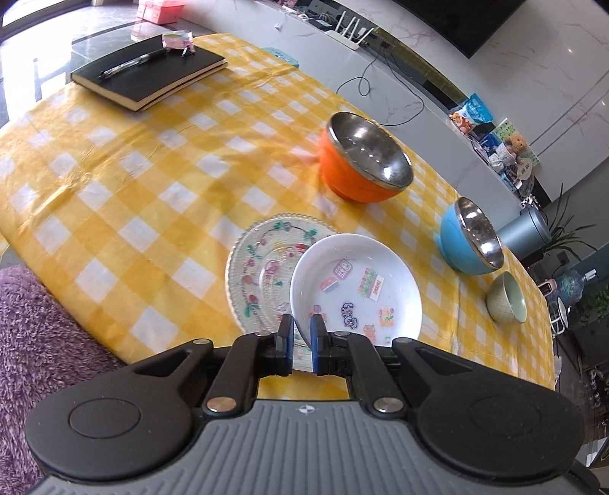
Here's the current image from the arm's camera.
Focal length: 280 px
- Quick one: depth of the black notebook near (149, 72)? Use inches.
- 10.8 in.
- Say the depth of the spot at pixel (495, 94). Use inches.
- 47.5 in.
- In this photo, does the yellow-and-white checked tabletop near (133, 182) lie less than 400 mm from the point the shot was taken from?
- yes
